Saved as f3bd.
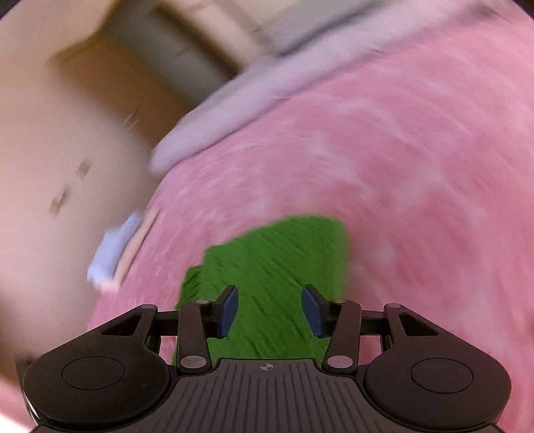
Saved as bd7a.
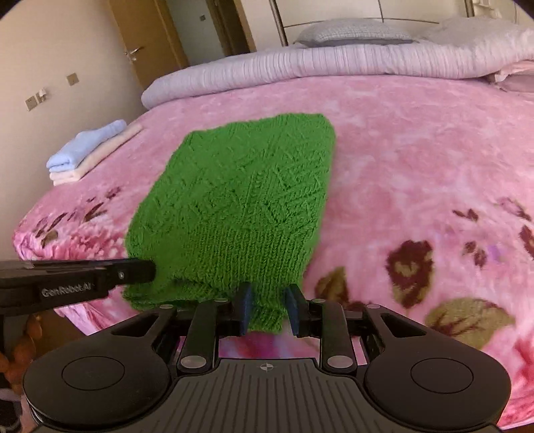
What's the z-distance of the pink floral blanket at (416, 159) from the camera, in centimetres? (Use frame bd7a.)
28
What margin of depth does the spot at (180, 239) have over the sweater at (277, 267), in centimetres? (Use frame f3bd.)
33
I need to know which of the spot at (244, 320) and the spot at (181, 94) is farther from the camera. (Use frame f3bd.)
spot at (181, 94)
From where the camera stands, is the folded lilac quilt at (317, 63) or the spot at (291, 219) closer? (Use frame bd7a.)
spot at (291, 219)
